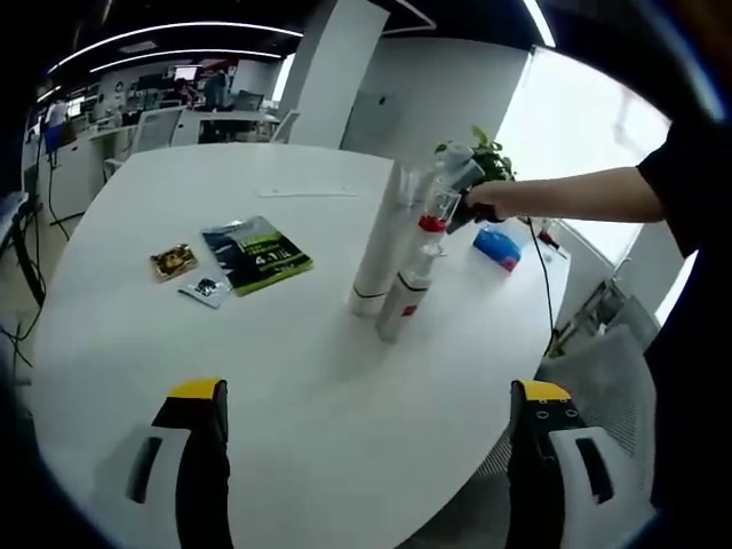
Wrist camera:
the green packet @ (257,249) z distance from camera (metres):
0.32
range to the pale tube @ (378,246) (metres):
0.23
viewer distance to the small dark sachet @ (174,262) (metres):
0.24
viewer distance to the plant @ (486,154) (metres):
0.86
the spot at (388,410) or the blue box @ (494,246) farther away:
blue box @ (494,246)
